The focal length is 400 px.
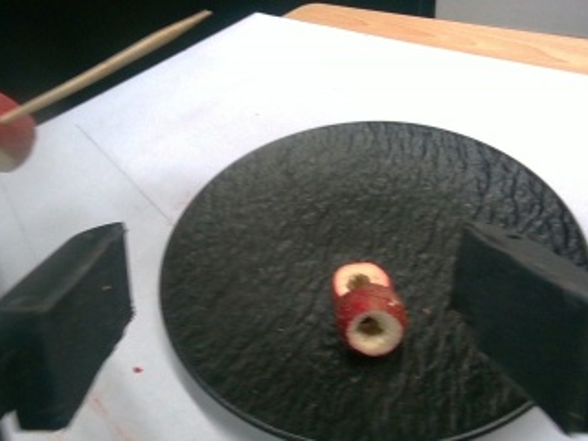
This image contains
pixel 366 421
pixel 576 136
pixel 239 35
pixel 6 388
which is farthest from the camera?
pixel 239 35

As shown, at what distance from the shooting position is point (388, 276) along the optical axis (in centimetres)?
20.8

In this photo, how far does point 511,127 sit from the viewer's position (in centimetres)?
29.2

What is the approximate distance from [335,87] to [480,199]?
0.20 meters

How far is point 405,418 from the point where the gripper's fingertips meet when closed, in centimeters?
8.8

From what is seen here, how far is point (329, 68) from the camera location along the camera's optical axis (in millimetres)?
401

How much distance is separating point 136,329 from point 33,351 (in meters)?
0.17

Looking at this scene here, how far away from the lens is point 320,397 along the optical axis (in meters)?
0.16

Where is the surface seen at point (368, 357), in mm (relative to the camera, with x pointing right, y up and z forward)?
(32, -60, 177)

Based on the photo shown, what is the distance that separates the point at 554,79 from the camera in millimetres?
324

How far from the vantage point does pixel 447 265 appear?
20.5cm

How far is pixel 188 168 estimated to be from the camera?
0.32m

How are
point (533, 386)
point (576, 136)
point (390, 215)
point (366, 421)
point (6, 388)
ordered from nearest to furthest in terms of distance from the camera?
point (6, 388) < point (533, 386) < point (366, 421) < point (390, 215) < point (576, 136)

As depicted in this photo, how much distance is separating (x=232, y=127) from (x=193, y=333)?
216 mm

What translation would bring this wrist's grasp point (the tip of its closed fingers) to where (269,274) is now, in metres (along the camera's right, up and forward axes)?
(-0.012, -0.024, 0.108)

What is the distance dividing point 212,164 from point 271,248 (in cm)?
12.1

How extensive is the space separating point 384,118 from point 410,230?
132 millimetres

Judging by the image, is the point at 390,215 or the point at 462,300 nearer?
the point at 462,300

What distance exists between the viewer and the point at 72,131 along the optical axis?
1.340 feet

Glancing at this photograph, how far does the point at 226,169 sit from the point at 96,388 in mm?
154

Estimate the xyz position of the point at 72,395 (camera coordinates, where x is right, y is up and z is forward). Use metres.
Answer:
(-0.038, -0.031, 0.066)

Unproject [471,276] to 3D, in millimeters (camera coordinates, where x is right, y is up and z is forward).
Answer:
(39, -12, 93)

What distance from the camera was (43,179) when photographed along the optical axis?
1.158 feet

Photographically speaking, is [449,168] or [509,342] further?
[449,168]

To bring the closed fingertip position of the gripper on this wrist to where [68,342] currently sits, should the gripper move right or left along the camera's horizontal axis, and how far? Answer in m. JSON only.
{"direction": "left", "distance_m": 0.036}

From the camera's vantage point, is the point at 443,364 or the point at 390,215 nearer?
the point at 443,364

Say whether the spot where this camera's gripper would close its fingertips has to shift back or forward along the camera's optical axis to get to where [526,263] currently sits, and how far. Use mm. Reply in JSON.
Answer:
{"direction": "back", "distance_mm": 34}
